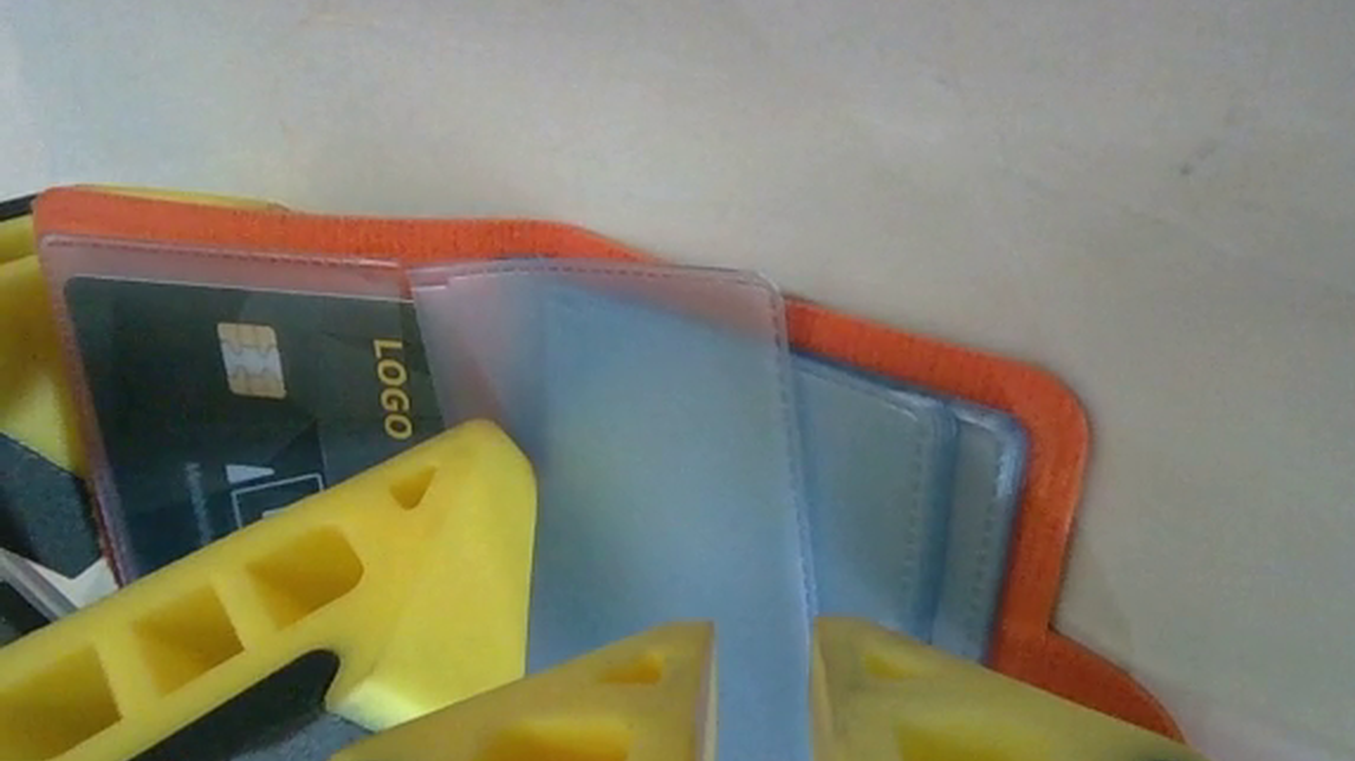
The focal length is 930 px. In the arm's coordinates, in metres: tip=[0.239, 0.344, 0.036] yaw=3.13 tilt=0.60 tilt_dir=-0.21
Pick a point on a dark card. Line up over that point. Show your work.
Dark card: at (240, 402)
Going straight down, the gripper lands at: (850, 578)
Gap right in the image ≈ -0.081 m
Gap up in the image ≈ 0.011 m
Image right, in the arm's axes = (cos(yaw), sin(yaw)) = (cos(3.13), sin(3.13)) = (-1.000, 0.012)
Image up, in the arm's axes = (-sin(yaw), cos(yaw)) = (-0.012, -1.000)
Move = gap right × image right + gap up × image up = -0.081 × (-1.000, 0.012) + 0.011 × (-0.012, -1.000) = (0.081, -0.012) m
Goal = tip + move = (0.239, 0.344) + (0.081, -0.012) = (0.320, 0.332) m
Distance to move = √(0.081² + (-0.012)²) = 0.082 m
Lined up already (within 0.02 m)? 0.082 ≥ 0.02, so no
